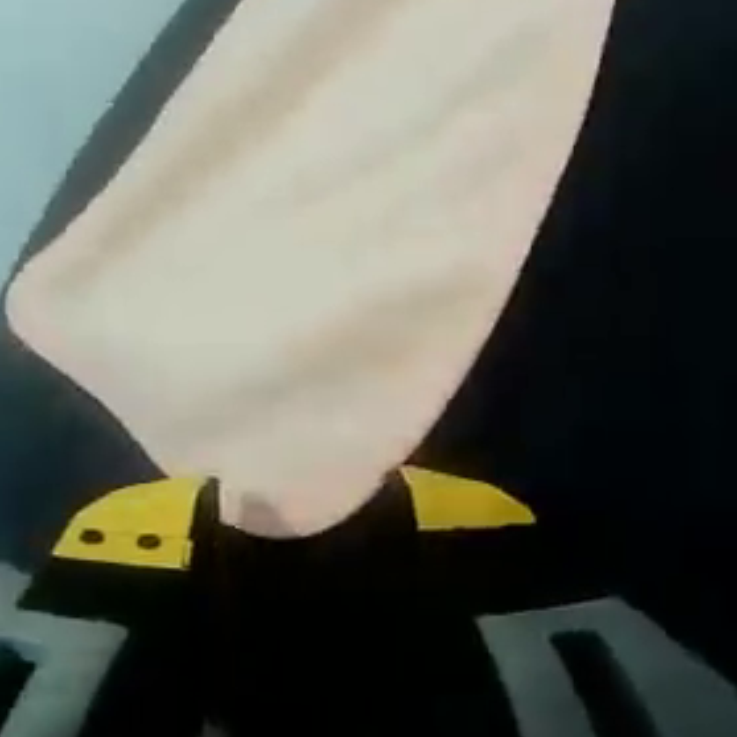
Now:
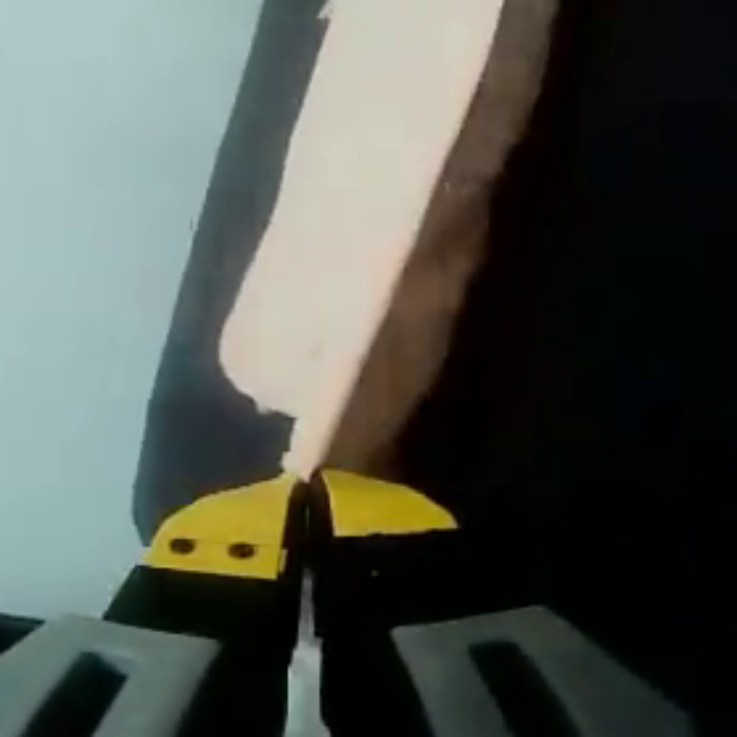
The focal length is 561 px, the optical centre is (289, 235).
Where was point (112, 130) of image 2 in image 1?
[2, 60]
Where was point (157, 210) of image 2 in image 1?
[23, 155]
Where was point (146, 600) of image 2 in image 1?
on the gripper
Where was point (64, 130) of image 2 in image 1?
out of view
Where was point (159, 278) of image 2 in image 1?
[6, 229]
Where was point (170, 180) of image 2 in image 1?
[45, 128]
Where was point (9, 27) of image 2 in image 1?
out of view
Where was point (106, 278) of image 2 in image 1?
out of view
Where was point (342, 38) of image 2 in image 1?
out of view
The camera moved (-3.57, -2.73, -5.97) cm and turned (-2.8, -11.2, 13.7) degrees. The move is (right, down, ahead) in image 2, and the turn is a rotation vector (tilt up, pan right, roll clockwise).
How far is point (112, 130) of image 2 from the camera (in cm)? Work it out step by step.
In image 1: (2, 60)
Lens distortion: too large to triangulate
Estimated depth ≈ 65.9 cm
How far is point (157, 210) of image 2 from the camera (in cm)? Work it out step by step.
In image 1: (23, 155)
Lens distortion: too large to triangulate
Estimated depth ≈ 67.5 cm
